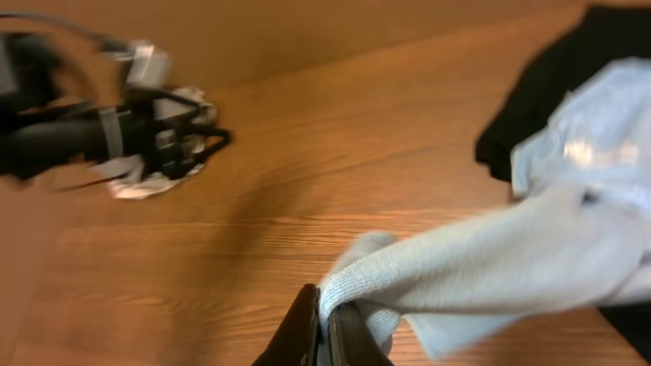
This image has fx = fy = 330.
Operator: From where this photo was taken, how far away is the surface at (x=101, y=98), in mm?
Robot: 953 millimetres
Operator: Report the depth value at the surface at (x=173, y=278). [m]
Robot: 0.700 metres
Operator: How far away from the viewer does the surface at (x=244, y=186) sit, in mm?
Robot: 717 millimetres
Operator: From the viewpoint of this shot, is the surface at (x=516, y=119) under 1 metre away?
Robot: yep
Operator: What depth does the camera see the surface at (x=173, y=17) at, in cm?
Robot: 66.0 centimetres
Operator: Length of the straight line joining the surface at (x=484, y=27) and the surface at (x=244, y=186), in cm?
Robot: 57.9 centimetres
